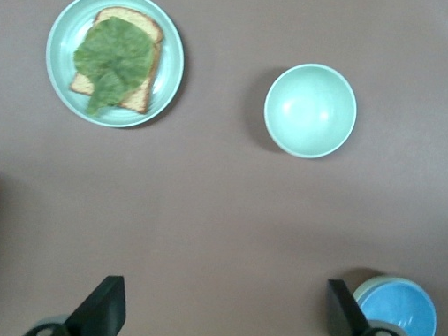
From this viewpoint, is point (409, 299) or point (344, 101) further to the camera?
point (409, 299)

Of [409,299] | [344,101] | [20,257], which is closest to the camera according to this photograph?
[344,101]

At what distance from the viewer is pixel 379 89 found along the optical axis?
537mm

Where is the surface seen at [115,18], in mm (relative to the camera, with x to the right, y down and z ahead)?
(-156, -217, 504)

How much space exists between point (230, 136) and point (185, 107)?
0.277 ft

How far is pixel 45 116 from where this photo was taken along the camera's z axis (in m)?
0.553

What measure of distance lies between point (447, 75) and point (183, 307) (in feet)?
1.910

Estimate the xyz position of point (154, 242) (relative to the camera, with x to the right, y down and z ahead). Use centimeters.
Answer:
(-11.2, 12.2, 57.0)

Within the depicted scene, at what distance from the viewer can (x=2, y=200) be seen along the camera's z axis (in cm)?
56.8

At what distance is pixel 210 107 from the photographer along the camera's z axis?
0.546 meters

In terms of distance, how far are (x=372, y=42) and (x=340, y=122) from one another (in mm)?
145

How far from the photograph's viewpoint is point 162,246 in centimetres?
57.0

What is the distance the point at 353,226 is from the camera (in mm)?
561

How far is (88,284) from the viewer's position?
22.82 inches

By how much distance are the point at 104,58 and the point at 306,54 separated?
1.008 feet

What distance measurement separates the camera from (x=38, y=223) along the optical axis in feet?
1.874

